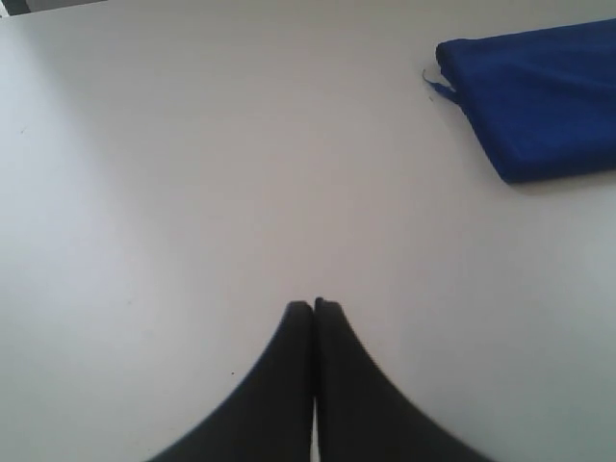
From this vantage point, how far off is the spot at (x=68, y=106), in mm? 469 mm
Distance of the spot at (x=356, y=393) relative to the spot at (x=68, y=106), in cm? 47.9 cm
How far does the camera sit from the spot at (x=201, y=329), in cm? 26.8 cm
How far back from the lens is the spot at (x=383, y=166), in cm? 35.0 cm
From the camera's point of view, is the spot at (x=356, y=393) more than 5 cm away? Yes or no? Yes
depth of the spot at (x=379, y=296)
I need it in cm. 26.9 cm
